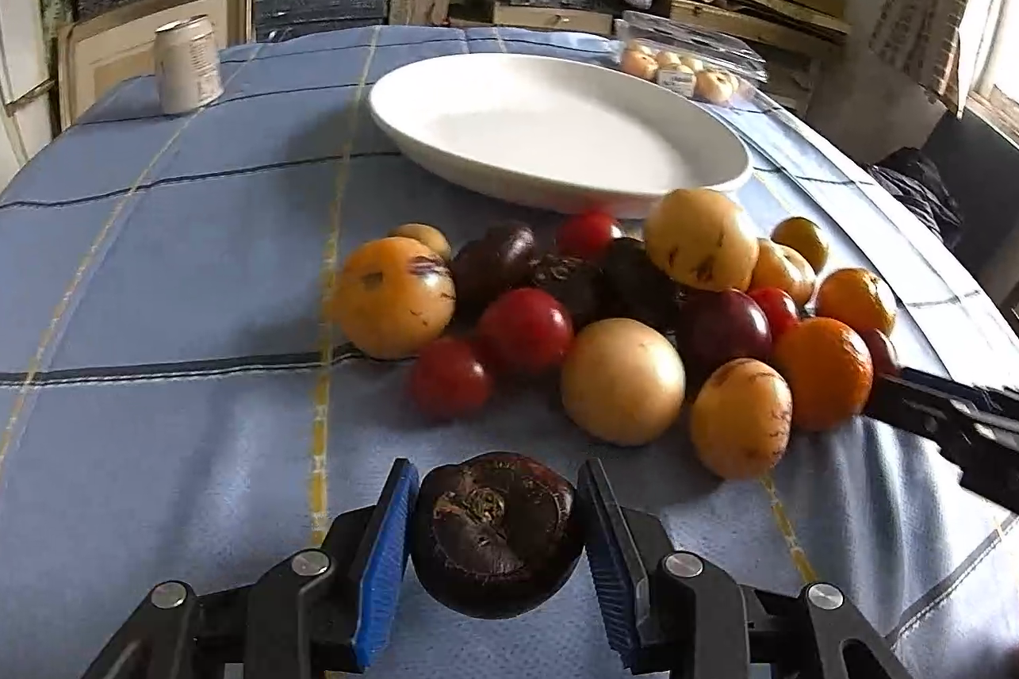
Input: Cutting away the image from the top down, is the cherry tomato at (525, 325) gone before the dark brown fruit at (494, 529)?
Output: Yes
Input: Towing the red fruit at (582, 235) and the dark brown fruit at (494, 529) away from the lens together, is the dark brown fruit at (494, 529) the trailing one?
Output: Yes
